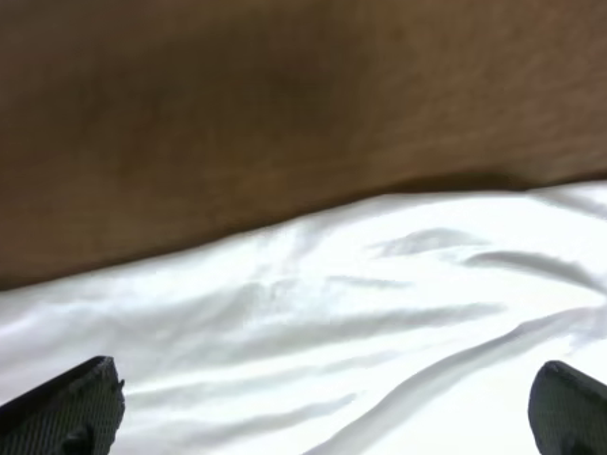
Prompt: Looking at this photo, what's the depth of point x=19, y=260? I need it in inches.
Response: 10 in, roughly.

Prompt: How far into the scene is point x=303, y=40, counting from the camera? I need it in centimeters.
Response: Its depth is about 18 cm.

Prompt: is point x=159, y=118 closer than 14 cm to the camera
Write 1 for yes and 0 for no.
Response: 0

